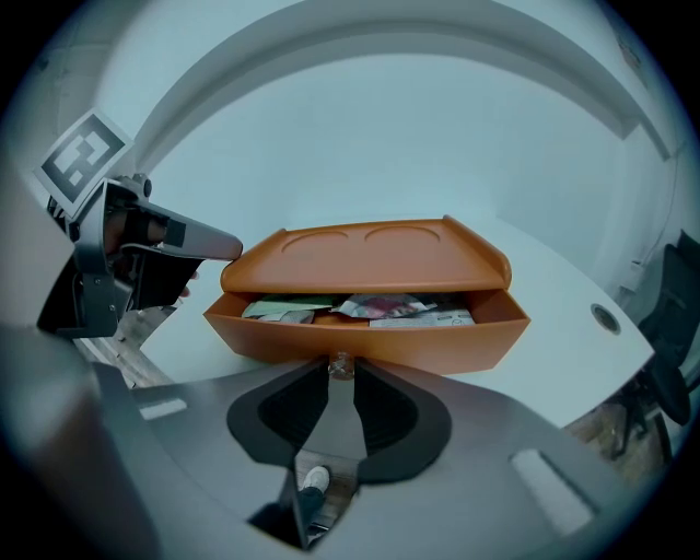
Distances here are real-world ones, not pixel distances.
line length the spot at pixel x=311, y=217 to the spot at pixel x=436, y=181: 0.475 meters
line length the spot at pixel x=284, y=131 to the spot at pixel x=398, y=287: 0.678 meters
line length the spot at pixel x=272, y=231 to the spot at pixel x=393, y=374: 0.748 meters
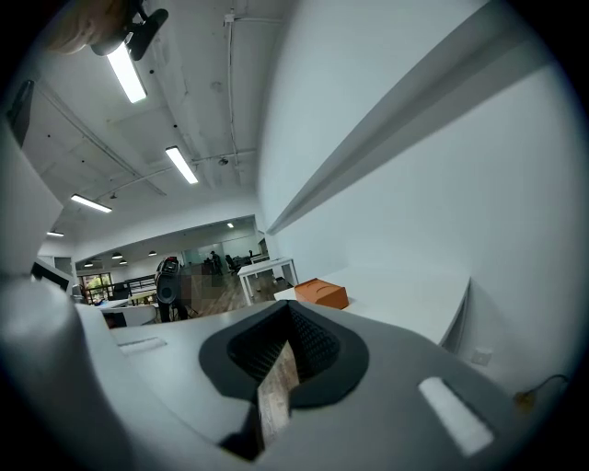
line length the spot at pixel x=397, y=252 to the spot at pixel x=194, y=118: 3.005 meters
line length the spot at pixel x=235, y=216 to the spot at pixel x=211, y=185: 1.219 meters
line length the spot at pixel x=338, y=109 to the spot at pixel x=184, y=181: 4.164 meters
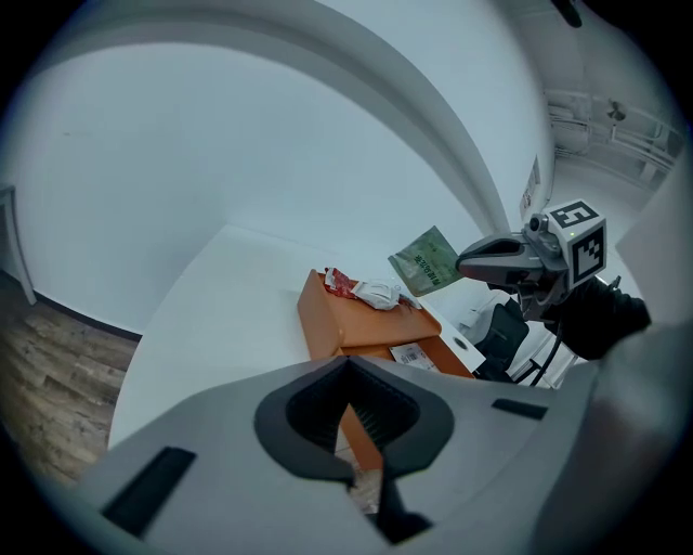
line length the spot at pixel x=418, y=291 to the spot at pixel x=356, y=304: 0.095 meters
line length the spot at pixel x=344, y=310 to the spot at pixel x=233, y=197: 0.531 meters
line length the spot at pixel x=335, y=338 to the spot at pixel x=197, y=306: 0.200 meters
